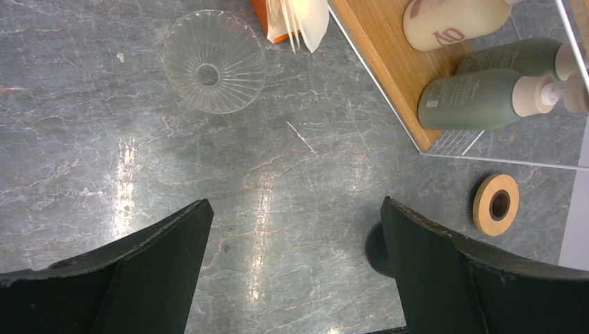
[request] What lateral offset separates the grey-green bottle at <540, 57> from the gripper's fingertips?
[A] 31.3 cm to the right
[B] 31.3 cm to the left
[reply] A
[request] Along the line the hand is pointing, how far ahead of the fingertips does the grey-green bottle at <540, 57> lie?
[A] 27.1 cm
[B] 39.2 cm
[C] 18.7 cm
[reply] A
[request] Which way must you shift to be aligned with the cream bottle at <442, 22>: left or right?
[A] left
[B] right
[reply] B
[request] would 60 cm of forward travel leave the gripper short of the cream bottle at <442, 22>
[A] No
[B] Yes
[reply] A
